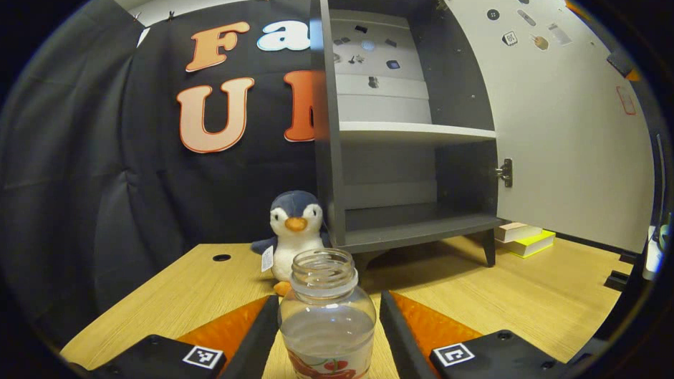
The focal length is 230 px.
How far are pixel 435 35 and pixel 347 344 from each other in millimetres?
839

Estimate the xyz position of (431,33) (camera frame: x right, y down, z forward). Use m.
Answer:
(0.317, -0.579, 0.534)

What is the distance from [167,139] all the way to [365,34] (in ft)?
2.870

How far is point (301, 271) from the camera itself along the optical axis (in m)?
0.118

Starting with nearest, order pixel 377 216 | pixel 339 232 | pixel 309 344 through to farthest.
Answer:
pixel 309 344, pixel 339 232, pixel 377 216

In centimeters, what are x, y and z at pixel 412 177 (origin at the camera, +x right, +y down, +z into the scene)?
(22.4, -4.1, 64.8)

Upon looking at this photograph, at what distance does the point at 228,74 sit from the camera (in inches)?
28.85

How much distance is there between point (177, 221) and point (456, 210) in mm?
984

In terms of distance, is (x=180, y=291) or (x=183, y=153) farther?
(x=183, y=153)

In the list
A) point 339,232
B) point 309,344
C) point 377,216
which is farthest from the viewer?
point 377,216

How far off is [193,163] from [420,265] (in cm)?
84.5

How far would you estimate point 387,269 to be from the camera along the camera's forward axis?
0.511 metres

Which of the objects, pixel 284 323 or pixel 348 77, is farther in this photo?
pixel 348 77

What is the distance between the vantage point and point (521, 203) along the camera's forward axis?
0.333m

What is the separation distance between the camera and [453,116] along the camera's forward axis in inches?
21.90

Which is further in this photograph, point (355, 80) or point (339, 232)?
point (355, 80)

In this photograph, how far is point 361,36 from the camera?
2.058 feet

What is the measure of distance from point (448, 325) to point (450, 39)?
2.394ft

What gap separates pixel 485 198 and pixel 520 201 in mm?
116

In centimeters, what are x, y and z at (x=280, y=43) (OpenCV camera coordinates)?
(-23.1, -71.2, 77.1)

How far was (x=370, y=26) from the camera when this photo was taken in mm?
629

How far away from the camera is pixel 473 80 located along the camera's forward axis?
432mm

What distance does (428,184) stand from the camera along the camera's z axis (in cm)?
65.9
